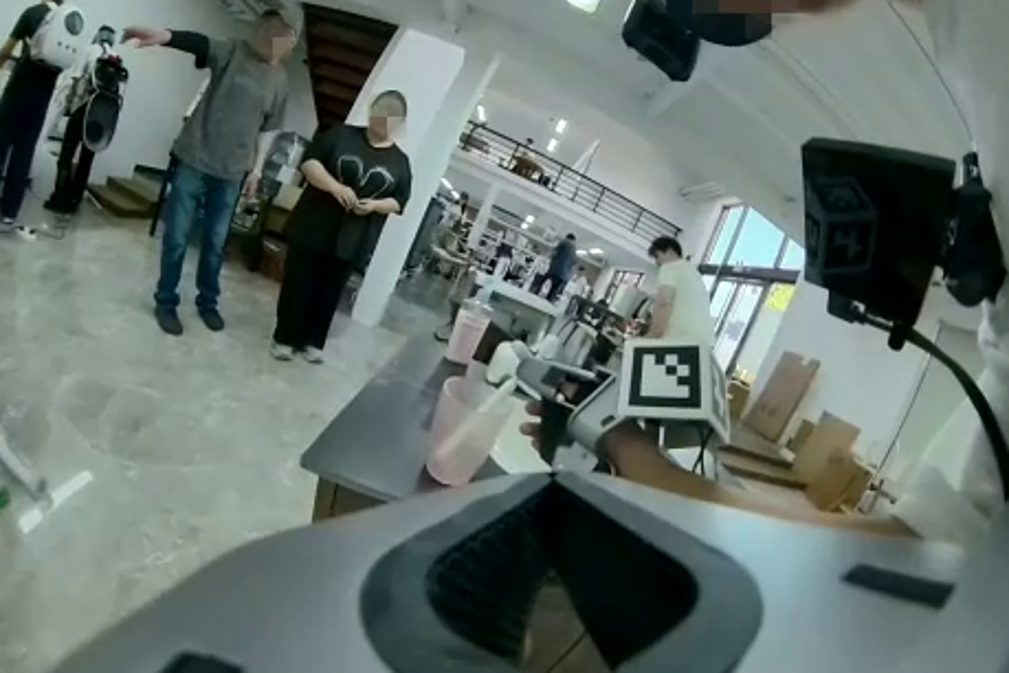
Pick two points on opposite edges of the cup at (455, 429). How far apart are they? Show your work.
True size ≈ 6.7 cm
Edges: (434, 419), (491, 447)
Size in pixels = √((491 - 434)² + (447 - 419)²) = 64 px
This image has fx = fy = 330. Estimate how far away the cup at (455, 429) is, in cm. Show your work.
Depth = focal length · true size / size in pixels = 330 · 6.7 / 64 = 34.5 cm
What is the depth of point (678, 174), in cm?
477.4
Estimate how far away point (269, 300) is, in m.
2.029
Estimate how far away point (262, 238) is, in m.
2.273
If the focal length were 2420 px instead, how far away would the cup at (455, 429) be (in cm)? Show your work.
Depth = focal length · true size / size in pixels = 2420 · 6.7 / 64 = 253.3 cm
